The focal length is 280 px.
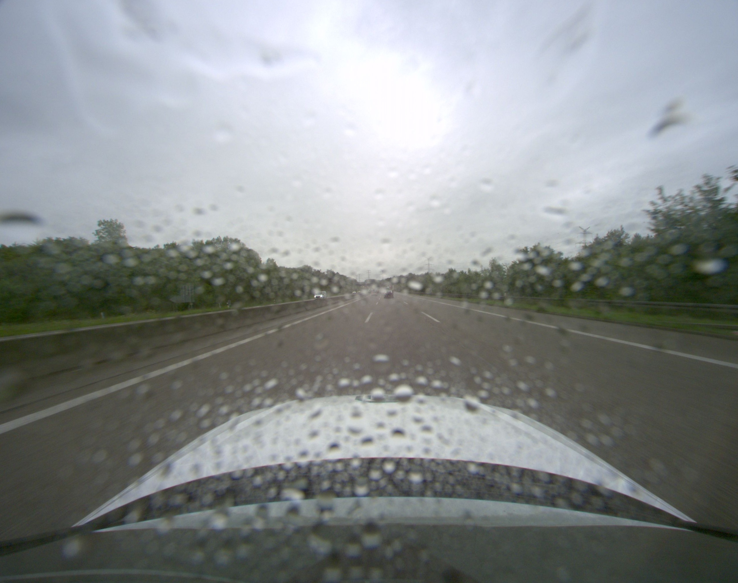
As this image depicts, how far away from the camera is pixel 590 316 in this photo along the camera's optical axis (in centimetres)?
1302

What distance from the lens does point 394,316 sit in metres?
16.4

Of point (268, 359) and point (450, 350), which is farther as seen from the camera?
point (450, 350)

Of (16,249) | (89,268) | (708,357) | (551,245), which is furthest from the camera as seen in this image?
(16,249)

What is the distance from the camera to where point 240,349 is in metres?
7.52

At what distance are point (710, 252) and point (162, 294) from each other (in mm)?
61557

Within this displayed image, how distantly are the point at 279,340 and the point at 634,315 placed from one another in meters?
14.1

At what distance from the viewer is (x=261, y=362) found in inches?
240

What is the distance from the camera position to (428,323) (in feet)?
41.2

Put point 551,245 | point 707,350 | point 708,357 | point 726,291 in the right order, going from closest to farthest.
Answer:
1. point 708,357
2. point 707,350
3. point 726,291
4. point 551,245

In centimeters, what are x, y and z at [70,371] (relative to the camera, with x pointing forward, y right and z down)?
(569, -626, 167)

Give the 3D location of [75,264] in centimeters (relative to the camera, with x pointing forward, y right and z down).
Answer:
(3999, -4327, -356)

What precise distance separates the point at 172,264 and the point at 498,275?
198ft

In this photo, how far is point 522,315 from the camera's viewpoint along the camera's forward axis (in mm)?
15102

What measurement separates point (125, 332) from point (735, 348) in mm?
14995

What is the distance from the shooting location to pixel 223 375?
525 cm

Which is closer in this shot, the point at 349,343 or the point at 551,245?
the point at 349,343

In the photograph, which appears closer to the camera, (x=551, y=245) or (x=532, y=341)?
(x=532, y=341)

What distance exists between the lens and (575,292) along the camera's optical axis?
2083 centimetres

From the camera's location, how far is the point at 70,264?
44018mm

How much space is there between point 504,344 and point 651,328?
637cm

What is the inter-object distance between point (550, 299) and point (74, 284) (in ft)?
192

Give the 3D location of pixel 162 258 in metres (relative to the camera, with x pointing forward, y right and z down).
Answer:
(55.57, -42.54, -6.33)
